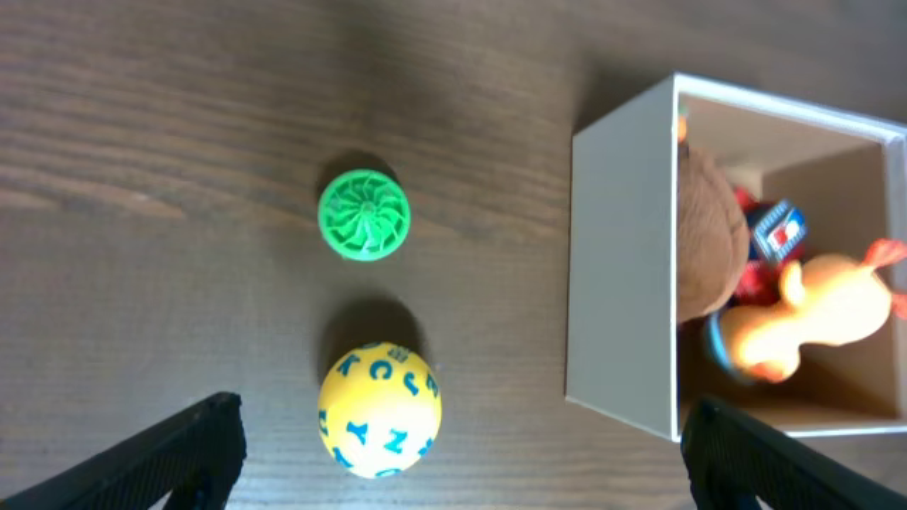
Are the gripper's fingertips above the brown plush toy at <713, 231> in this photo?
no
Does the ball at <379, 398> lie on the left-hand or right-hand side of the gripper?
left
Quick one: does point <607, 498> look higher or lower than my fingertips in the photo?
lower
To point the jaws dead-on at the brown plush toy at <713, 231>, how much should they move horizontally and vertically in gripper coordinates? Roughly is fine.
right: 140 millimetres, then down: 25 millimetres
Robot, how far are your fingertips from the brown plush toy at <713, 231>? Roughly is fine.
213 millimetres
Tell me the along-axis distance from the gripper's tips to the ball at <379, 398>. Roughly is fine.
95 millimetres
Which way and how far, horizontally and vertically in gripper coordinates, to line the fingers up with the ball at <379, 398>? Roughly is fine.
left: 36 millimetres, then down: 84 millimetres
